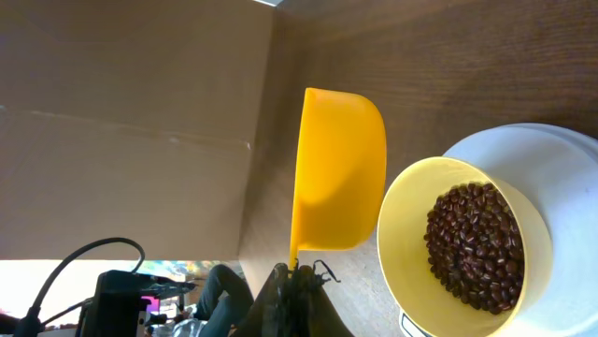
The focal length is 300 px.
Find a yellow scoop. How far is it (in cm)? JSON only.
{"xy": [341, 153], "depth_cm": 9.6}
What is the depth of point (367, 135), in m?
0.100
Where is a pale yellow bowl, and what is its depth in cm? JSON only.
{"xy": [443, 316], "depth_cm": 21.4}
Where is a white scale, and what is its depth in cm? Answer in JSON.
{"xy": [538, 155], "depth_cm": 19.1}
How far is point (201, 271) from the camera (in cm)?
260.8
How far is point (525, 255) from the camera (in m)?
0.150
